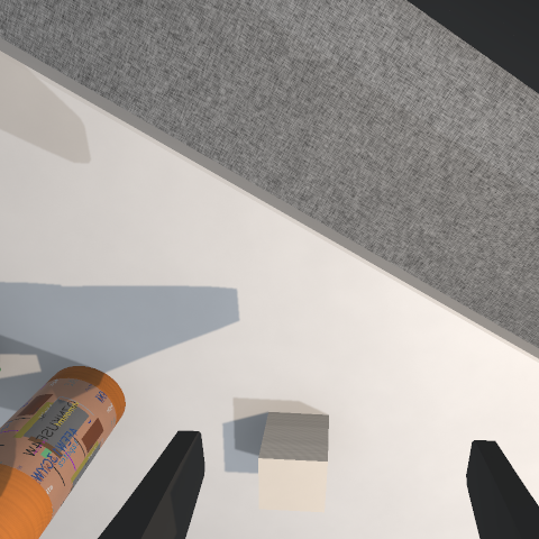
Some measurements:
[request] Which sits nearest the claw tips: the cube or the bottle?
A: the cube
B: the bottle
[reply] A
[request] Which sits nearest the claw tips: the spot at pixel (64, 341) or the spot at pixel (229, 177)?
A: the spot at pixel (64, 341)
B: the spot at pixel (229, 177)
[reply] B
[request] If the hand keeps moving straight where it points, how far until the fingertips are level with the spot at pixel (207, 484)?
A: 74mm
B: 147mm
[reply] B
[request] Left or right of the claw is the spot at pixel (207, 484)?
A: right
B: left
[reply] B
